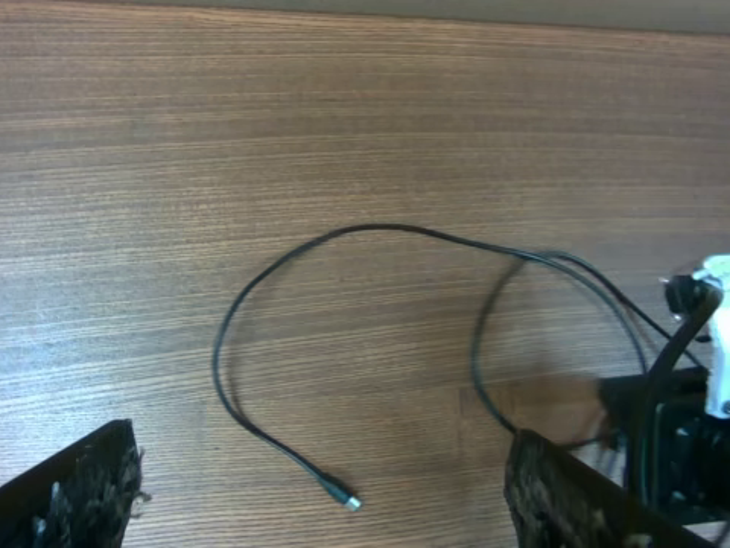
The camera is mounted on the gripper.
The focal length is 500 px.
Query: Who's closer to the camera, the spot at pixel (467, 76) or the spot at pixel (224, 204)?
Result: spot at pixel (224, 204)
Query: Range to the spot at pixel (536, 117) in millimeters?
Result: 391
Query: Report the depth value at the spot at pixel (213, 401). Answer in millimeters.
Result: 295
Query: How far into the scene is the spot at pixel (461, 332), counting from the camera in millimeters?
Result: 339
Query: Estimate, in the real 3D scene, the distance from the spot at pixel (213, 401) to the spot at pixel (461, 332). Answer in millimeters.
Result: 167
Query: Roughly how far is the spot at pixel (536, 117) from the spot at pixel (467, 76) in the actual scene in millimeters?
Result: 62
Query: From the camera, how far is the spot at pixel (691, 157) in millimeters?
Result: 414
Query: how far the spot at pixel (224, 204) from the spot at pixel (691, 157)
Answer in millimeters.
Result: 370
